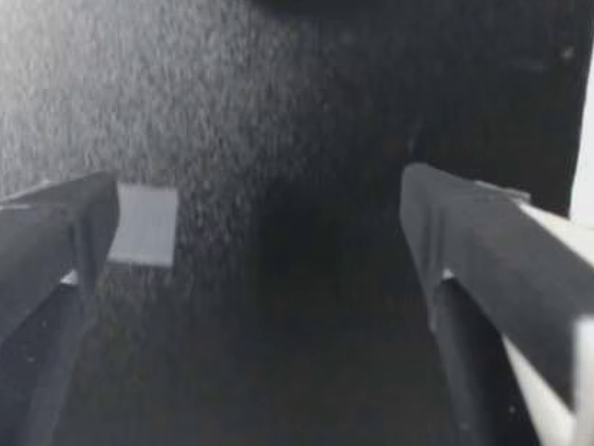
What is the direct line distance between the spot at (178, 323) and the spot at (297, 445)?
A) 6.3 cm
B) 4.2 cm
B)
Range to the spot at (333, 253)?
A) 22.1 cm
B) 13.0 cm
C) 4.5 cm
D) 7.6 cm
A)
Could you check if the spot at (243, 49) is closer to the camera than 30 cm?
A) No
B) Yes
B)
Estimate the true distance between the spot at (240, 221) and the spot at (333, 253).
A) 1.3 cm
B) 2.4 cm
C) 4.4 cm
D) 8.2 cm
B)
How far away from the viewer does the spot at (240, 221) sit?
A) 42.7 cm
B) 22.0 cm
B)
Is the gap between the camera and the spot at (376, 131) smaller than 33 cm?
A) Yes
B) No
A)
